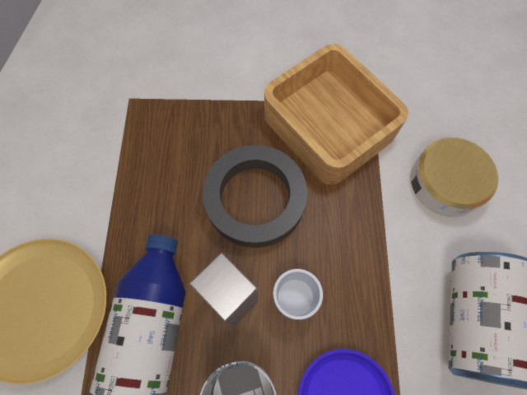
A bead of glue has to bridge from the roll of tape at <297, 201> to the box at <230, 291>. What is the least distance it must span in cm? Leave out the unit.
3.2
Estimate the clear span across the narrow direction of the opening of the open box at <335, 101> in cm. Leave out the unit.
9.9
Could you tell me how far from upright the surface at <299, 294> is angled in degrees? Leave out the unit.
90
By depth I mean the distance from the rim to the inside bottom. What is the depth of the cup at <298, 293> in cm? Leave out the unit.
3.0
